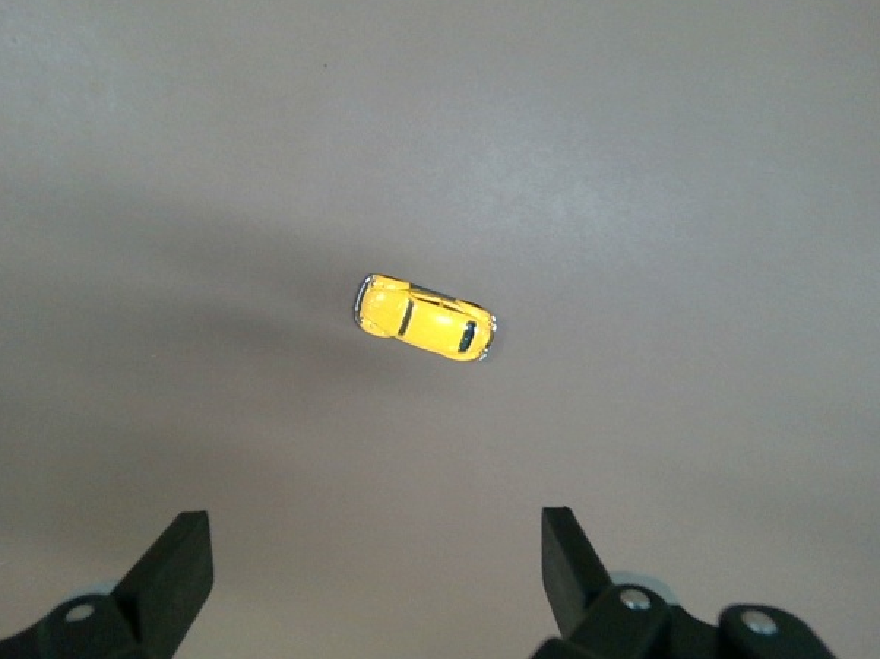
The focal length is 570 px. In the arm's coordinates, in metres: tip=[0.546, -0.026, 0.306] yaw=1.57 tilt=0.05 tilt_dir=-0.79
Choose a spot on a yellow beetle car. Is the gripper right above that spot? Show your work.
Yellow beetle car: pixel (420, 316)
Spot straight below the gripper: (410, 336)
Offset right in the picture ≈ 0.008 m
Offset up in the picture ≈ 0.016 m
Picture right, in the arm's axes = (cos(yaw), sin(yaw)) = (cos(1.57), sin(1.57)) = (0.001, 1.000)
Picture up, in the arm's axes = (-sin(yaw), cos(yaw)) = (-1.000, 0.001)
Move = offset right · picture right + offset up · picture up = 0.008 · (0.001, 1.000) + 0.016 · (-1.000, 0.001) = (-0.016, 0.008) m
Target = tip + move = (0.546, -0.026) + (-0.016, 0.008) = (0.530, -0.018) m
Length of the move = √((-0.016)² + 0.008²) = 0.018 m
Lined up (within 0.02 m)? 0.018 < 0.02, so yes
